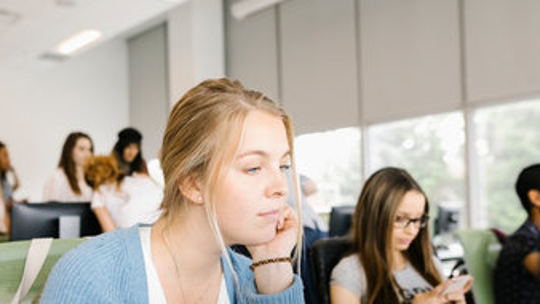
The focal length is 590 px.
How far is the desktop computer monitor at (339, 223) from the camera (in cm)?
307.0
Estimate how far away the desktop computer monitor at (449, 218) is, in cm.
457.0
